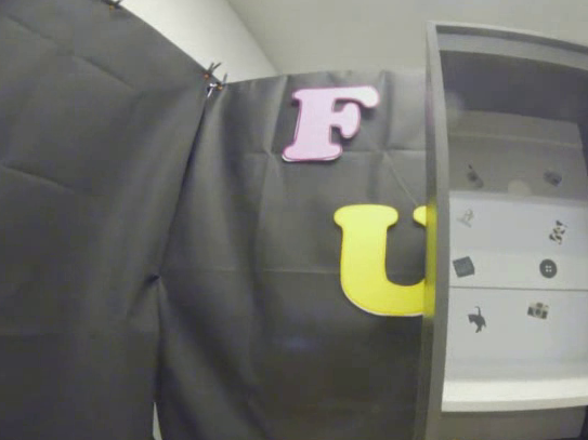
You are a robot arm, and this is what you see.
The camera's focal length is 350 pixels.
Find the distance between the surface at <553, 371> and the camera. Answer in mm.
416
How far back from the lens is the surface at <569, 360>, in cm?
48.4
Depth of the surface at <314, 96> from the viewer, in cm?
118.9
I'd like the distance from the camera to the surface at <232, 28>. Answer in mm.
2205
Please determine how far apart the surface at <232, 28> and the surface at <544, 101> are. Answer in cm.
233.2
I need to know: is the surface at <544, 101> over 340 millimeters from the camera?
yes
